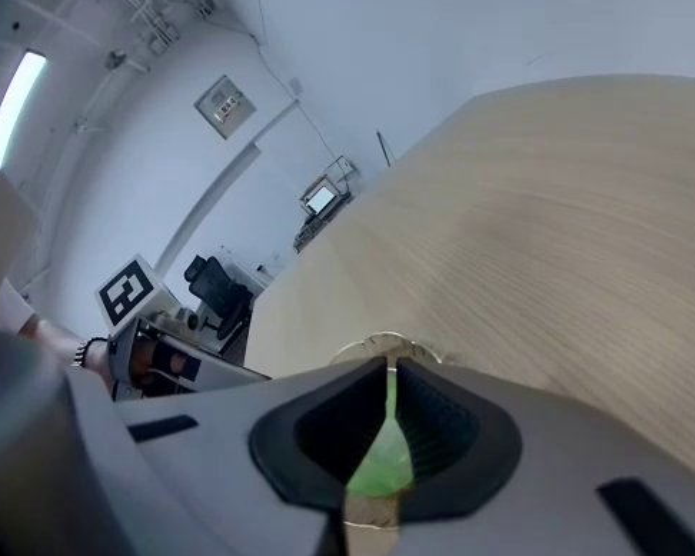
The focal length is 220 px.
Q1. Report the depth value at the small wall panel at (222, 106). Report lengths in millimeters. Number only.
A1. 1773

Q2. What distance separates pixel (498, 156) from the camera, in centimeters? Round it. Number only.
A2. 25

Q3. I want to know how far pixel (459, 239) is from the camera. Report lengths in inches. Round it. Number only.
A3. 9

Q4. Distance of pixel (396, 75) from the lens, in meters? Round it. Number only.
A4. 0.71

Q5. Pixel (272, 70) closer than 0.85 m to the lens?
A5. no

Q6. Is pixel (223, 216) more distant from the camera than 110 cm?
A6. yes

